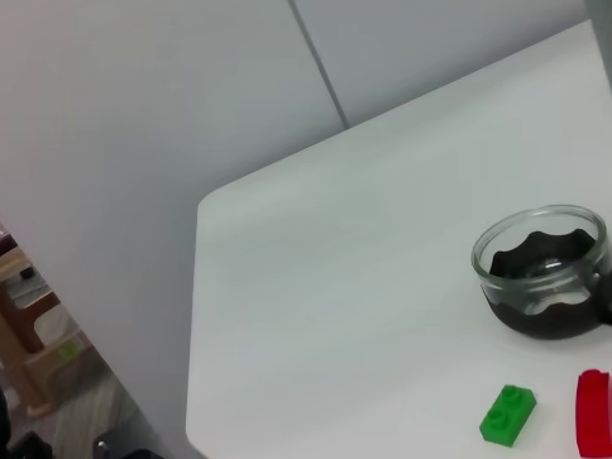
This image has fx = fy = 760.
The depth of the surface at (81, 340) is 215.0 centimeters.
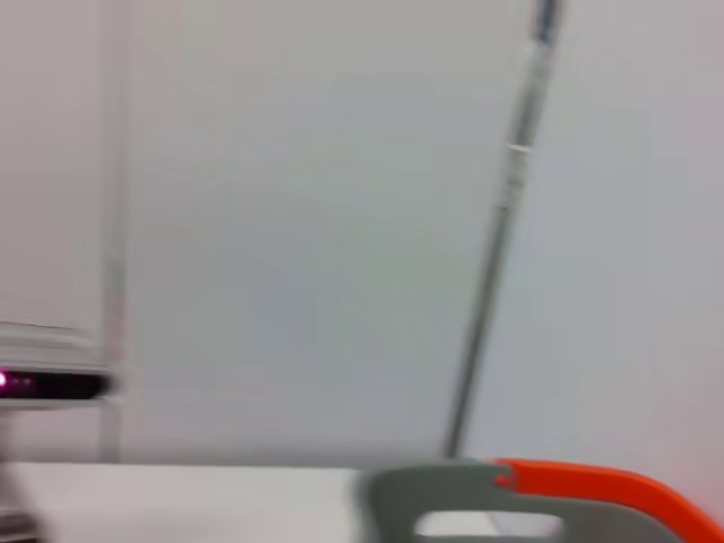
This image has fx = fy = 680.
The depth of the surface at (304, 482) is 74.0 centimeters.
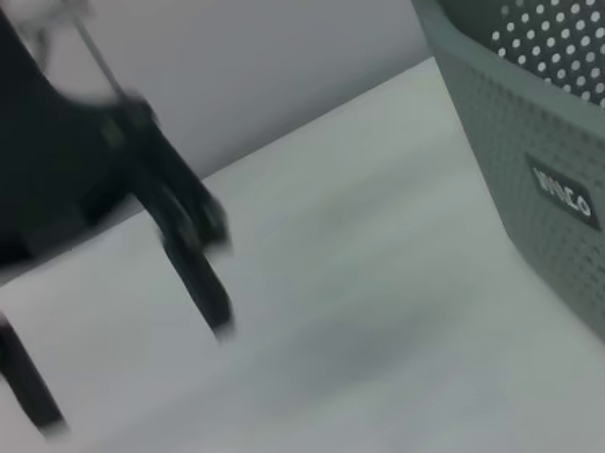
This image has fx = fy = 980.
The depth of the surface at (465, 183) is 64.9 centimeters.
